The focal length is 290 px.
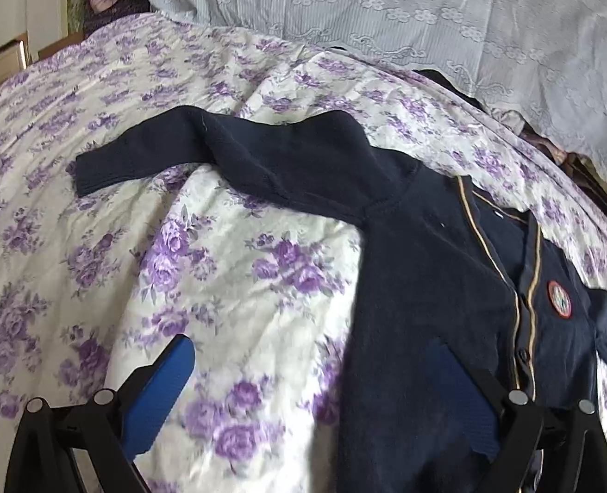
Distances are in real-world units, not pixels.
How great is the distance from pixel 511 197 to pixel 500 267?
0.190 metres

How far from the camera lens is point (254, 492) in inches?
3.91

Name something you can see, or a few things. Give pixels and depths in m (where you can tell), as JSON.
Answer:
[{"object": "crumpled cotton-like bedsheet", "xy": [231, 278], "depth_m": 0.166}, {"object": "stitched round badge", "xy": [560, 299]}, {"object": "pale blue cloth", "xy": [453, 15]}]

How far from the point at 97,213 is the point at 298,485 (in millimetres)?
229

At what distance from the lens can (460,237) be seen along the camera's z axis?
0.251 metres

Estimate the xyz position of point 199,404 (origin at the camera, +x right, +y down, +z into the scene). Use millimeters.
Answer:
(-52, 77, 118)

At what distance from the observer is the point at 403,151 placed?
33.0 centimetres

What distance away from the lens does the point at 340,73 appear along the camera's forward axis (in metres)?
0.423

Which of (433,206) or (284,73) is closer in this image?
(433,206)

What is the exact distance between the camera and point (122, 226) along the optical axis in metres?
0.175

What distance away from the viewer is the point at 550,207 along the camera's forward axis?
14.17 inches

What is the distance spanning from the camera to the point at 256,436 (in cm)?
11.7

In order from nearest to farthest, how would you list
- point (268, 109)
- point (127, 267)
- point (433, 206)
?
point (127, 267) < point (433, 206) < point (268, 109)

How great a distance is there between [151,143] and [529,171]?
0.576 m

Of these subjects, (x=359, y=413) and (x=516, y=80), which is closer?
(x=359, y=413)

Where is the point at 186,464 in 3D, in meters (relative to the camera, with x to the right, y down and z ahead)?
(-0.057, 0.103, 0.098)

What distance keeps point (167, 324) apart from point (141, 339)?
0.018 meters

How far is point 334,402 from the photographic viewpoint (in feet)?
0.475
